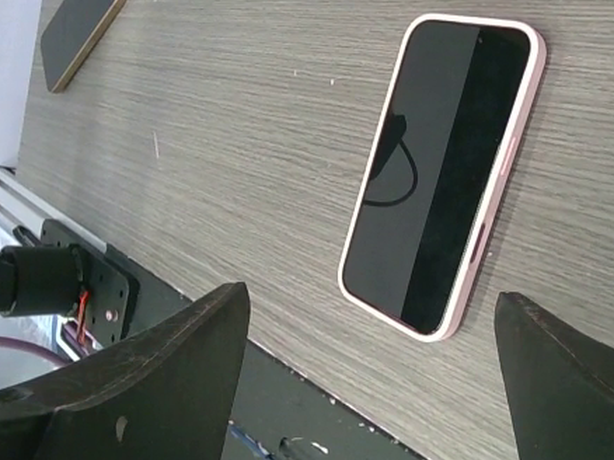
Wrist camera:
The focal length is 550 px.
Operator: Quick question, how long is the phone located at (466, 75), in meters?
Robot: about 0.148 meters
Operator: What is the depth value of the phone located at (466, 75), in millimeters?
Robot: about 249 millimeters
